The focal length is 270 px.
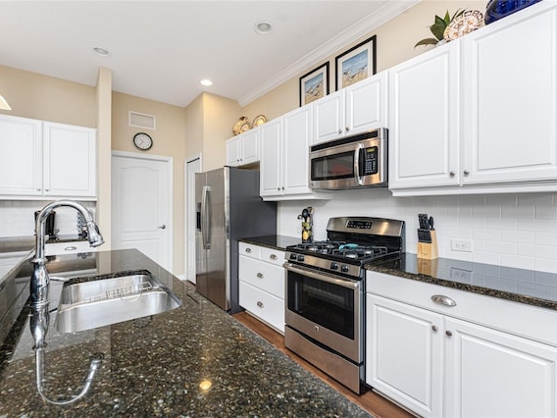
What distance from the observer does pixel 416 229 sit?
7.16ft

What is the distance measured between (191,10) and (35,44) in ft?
6.17

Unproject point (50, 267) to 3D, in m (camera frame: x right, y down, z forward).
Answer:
(-1.33, 0.34, 1.56)

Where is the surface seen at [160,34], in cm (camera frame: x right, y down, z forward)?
(-119, -175, 273)

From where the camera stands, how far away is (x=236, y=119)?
14.3 ft

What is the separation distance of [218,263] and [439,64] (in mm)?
2863

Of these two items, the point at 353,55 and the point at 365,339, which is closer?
the point at 365,339

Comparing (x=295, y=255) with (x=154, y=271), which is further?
(x=295, y=255)

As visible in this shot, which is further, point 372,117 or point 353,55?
point 353,55

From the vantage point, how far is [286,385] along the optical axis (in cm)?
57

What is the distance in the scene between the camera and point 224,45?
9.56ft

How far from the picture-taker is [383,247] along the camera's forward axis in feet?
7.25

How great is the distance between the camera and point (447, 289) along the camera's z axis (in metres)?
1.46

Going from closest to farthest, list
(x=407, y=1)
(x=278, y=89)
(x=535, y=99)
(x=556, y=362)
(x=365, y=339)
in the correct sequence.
(x=556, y=362) < (x=535, y=99) < (x=365, y=339) < (x=407, y=1) < (x=278, y=89)

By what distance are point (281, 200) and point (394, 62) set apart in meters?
1.80

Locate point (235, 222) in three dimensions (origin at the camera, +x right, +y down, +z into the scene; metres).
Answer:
(-0.51, 0.16, 3.23)

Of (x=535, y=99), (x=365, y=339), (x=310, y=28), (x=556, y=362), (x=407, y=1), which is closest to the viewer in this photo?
(x=556, y=362)

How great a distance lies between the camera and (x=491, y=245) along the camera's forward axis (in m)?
1.79

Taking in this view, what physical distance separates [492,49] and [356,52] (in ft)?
4.42

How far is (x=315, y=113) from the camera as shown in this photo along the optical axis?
103 inches

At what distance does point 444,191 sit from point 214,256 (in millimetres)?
2593

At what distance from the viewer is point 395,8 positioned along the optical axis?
230cm

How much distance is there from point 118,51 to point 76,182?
1.64 metres
